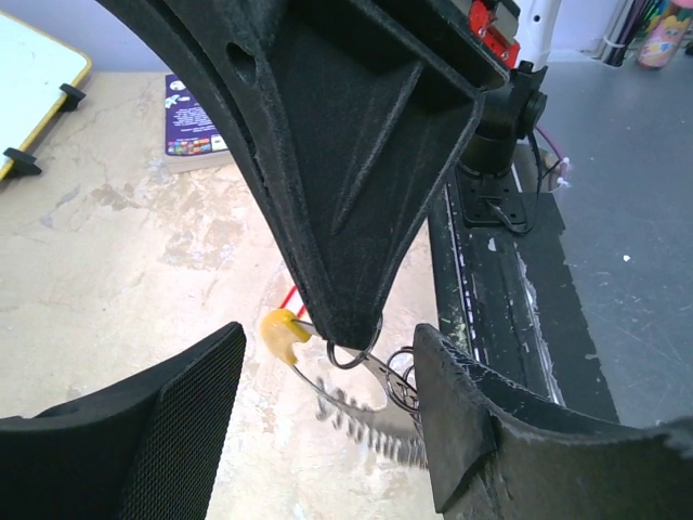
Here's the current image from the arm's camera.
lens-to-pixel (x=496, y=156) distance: 19.1 inches
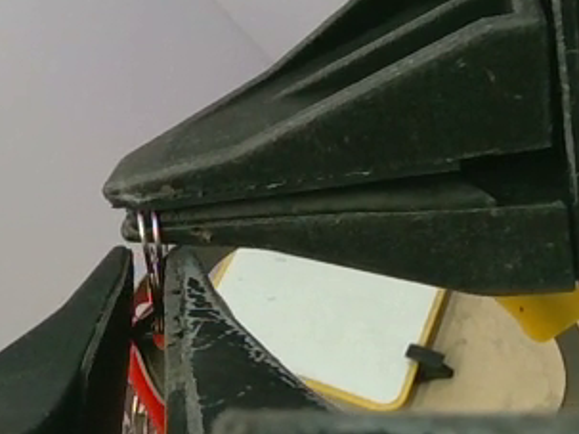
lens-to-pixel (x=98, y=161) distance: 28.2 inches
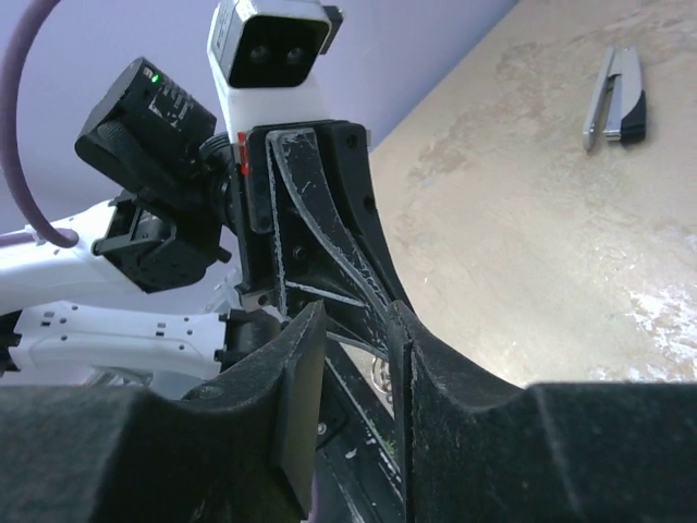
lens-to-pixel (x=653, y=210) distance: 17.5 inches
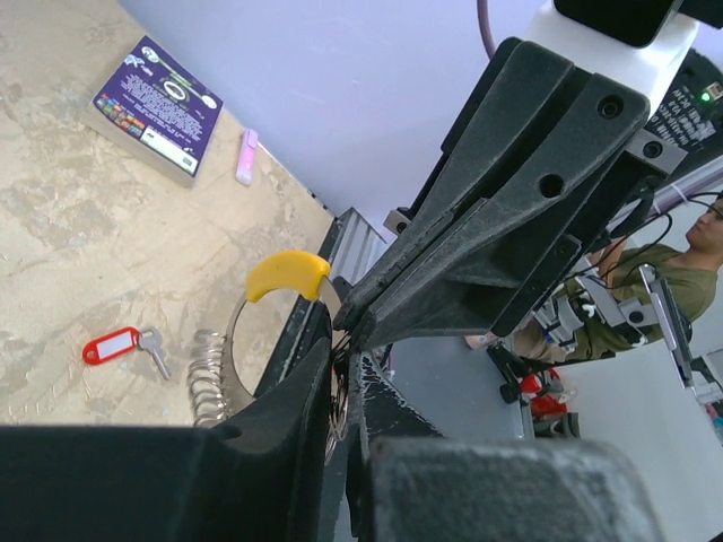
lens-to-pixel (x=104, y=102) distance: 18.8 inches
